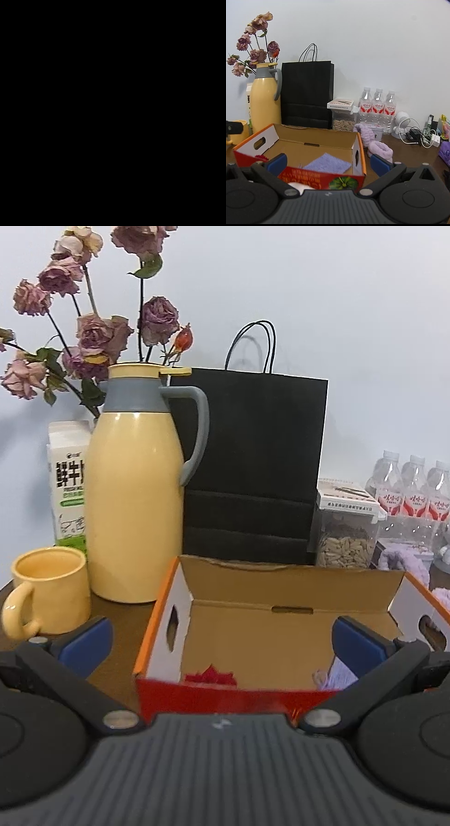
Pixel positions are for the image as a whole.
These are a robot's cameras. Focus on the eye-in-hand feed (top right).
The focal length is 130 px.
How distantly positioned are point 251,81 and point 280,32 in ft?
1.223

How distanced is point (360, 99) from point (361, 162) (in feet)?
1.354

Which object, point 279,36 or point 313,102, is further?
point 279,36

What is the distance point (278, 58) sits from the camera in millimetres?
648

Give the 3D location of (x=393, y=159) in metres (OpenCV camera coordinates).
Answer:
(0.198, 0.163, 0.403)

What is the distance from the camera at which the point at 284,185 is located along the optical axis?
0.182 ft

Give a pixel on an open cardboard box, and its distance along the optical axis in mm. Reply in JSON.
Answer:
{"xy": [315, 136], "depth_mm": 453}

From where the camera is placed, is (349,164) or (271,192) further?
(349,164)

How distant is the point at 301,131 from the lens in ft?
1.493

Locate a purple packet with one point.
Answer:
[448,152]

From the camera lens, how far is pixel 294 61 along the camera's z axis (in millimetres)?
646

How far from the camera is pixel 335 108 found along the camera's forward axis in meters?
0.513

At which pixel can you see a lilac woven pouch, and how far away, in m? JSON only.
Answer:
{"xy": [327, 164], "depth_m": 0.345}

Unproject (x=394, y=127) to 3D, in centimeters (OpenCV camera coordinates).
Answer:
(30.0, 7.5, 62.9)

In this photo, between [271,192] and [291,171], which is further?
[291,171]

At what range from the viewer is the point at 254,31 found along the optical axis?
1.439ft

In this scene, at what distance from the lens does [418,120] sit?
0.635 m

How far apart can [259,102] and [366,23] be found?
64.5 centimetres

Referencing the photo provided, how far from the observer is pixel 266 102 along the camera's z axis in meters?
0.443

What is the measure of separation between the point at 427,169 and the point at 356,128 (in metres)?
0.433
